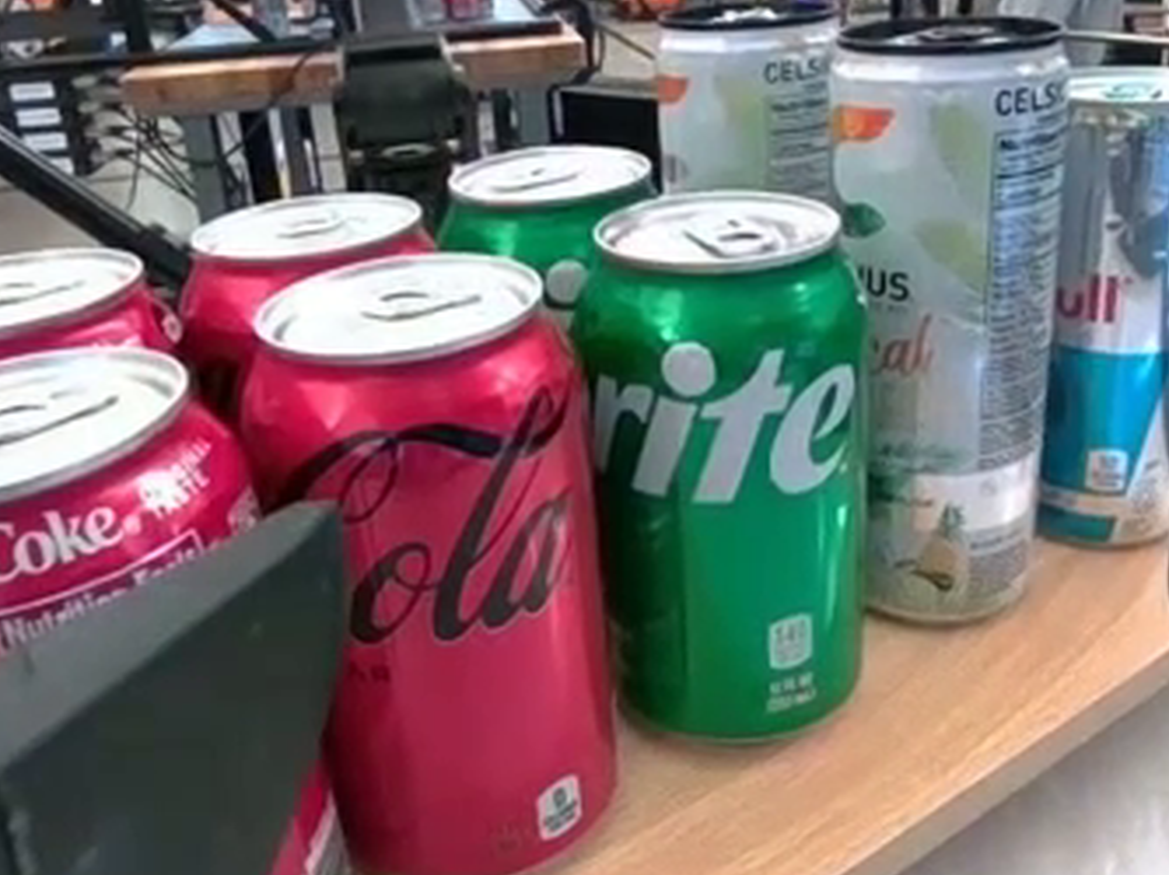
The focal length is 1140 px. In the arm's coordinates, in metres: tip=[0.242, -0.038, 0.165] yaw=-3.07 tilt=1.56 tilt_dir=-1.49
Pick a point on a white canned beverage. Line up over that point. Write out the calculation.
White canned beverage: pixel (950, 89)
Going straight down, the gripper lands: below the picture
Error right in the picture ≈ 0.055 m
Error up in the picture ≈ 0.169 m
Picture right, in the arm's axes = (cos(yaw), sin(yaw)) = (cos(-3.07), sin(-3.07)) = (-0.997, -0.072)
Picture up, in the arm's axes = (-sin(yaw), cos(yaw)) = (0.072, -0.997)
Move = error right × picture right + error up × picture up = 0.055 × (-0.997, -0.072) + 0.169 × (0.072, -0.997) = (-0.043, -0.172) m
Target = tip + move = (0.242, -0.038) + (-0.043, -0.172) = (0.199, -0.210) m
Distance to move = √((-0.043)² + (-0.172)²) = 0.177 m
Lined up to begin with (within 0.02 m)? 0.177 ≥ 0.02, so no
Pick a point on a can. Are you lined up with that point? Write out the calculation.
Can: pixel (715, 323)
Going straight down, the gripper lands: below the picture
Error right in the picture ≈ -0.001 m
Error up in the picture ≈ 0.126 m
Picture right, in the arm's axes = (cos(yaw), sin(yaw)) = (cos(-3.07), sin(-3.07)) = (-0.997, -0.072)
Picture up, in the arm's axes = (-sin(yaw), cos(yaw)) = (0.072, -0.997)
Move = error right × picture right + error up × picture up = -0.001 × (-0.997, -0.072) + 0.126 × (0.072, -0.997) = (0.010, -0.126) m
Target = tip + move = (0.242, -0.038) + (0.010, -0.126) = (0.252, -0.164) m
Distance to move = √(0.010² + (-0.126)²) = 0.126 m
Lined up (within 0.02 m)? 0.126 ≥ 0.02, so no
